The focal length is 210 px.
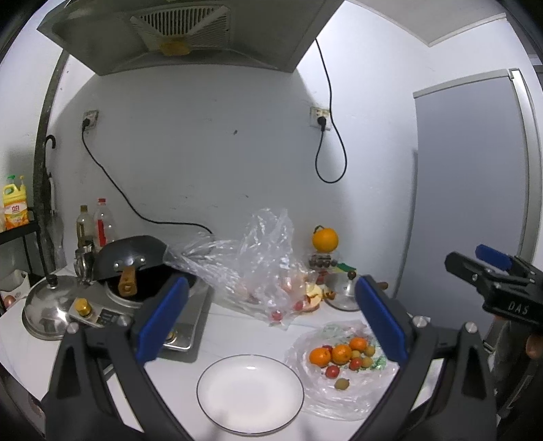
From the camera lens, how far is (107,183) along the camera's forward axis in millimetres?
636

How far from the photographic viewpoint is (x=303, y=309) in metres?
0.540

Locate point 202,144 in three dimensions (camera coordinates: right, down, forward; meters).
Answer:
(-0.251, -0.276, 0.697)

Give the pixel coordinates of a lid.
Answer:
(50, 306)

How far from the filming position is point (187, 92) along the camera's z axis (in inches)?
25.52

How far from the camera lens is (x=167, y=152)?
0.676m

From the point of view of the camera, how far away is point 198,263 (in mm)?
541

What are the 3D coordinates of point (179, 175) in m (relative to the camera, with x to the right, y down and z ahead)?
(-0.337, -0.163, 0.698)

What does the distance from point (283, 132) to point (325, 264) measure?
1.695 ft

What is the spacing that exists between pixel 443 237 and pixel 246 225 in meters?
0.724

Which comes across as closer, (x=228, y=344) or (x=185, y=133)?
(x=228, y=344)

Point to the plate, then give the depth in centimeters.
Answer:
(250, 393), 27.0 centimeters

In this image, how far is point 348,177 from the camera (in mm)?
824

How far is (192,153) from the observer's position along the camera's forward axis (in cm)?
69.5

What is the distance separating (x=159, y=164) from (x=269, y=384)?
0.755 meters

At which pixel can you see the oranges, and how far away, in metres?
[341,354], 0.341 metres

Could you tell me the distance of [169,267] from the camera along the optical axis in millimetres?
518

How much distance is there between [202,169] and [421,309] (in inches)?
38.65

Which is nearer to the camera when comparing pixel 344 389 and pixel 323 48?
pixel 344 389
